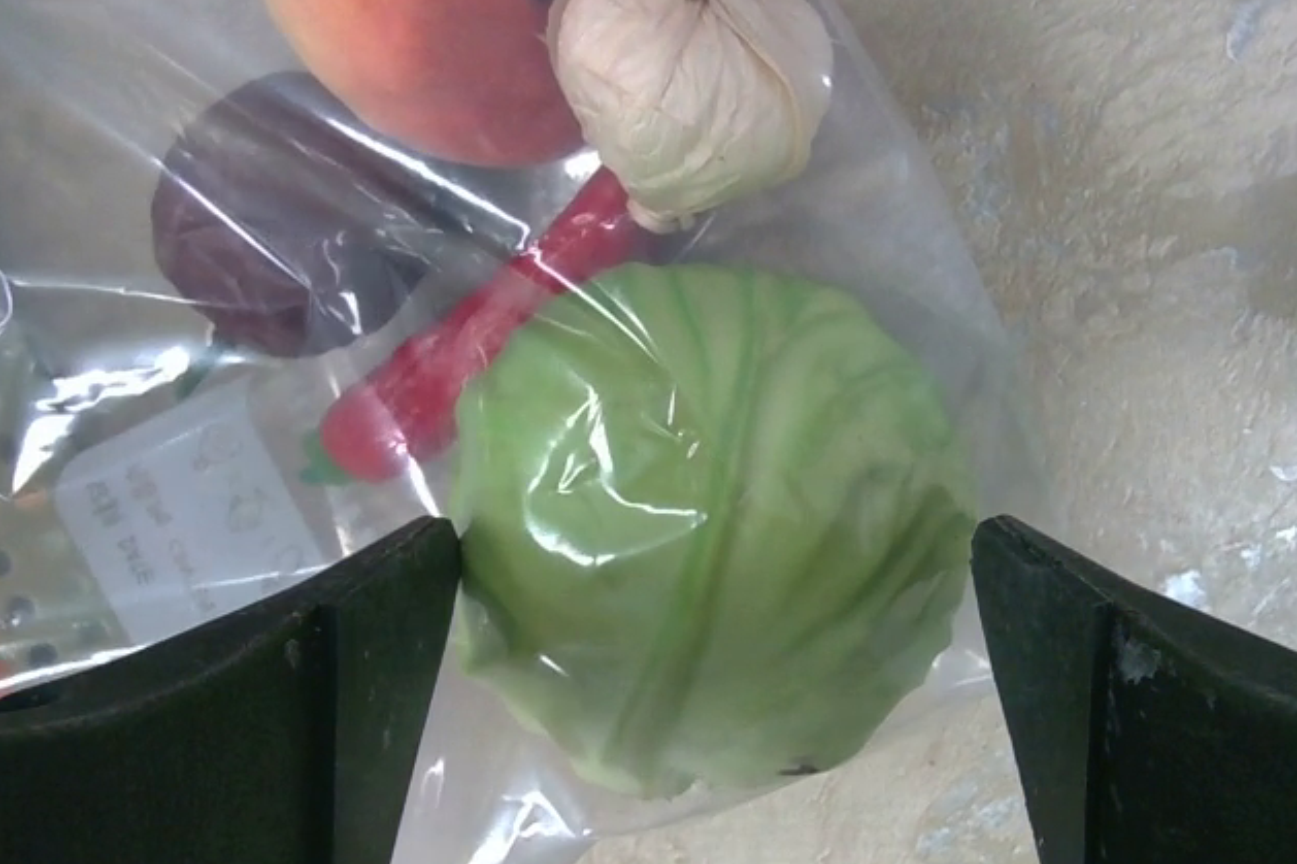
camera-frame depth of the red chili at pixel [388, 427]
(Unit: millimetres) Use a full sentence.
The photo places the red chili at pixel [388, 427] at a depth of 216 millimeters.
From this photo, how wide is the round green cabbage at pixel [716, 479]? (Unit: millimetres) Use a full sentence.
The round green cabbage at pixel [716, 479] measures 85 millimeters across.
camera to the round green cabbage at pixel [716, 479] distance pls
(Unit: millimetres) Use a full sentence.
Measured from the camera, the round green cabbage at pixel [716, 479] is 133 millimeters away.
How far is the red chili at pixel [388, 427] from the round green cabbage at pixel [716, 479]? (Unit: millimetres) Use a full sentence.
The real-world distance between the red chili at pixel [388, 427] and the round green cabbage at pixel [716, 479] is approximately 116 millimeters.
